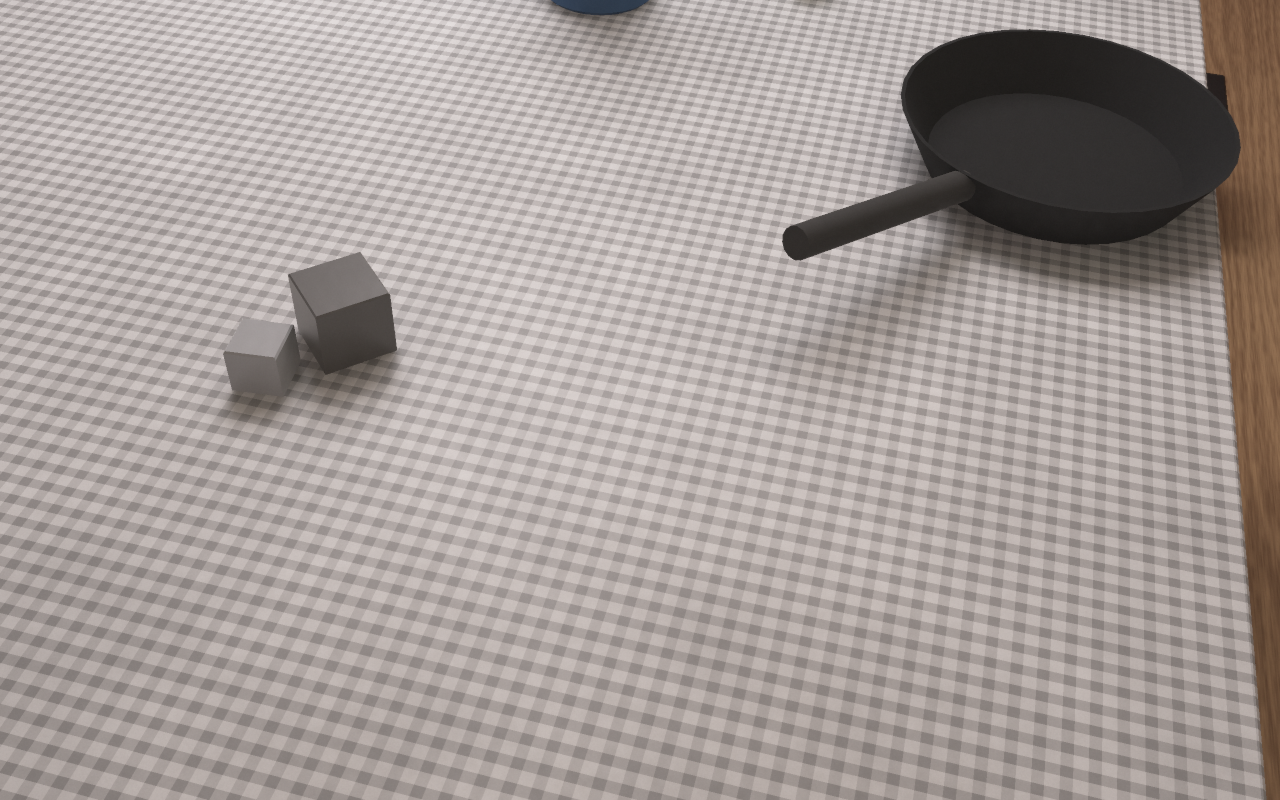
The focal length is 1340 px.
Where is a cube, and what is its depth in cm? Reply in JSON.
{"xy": [343, 312], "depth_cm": 78.8}
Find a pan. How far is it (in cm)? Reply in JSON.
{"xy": [1047, 142], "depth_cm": 101.4}
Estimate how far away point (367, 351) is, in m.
0.818
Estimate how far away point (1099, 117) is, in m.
1.042
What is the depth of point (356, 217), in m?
0.926
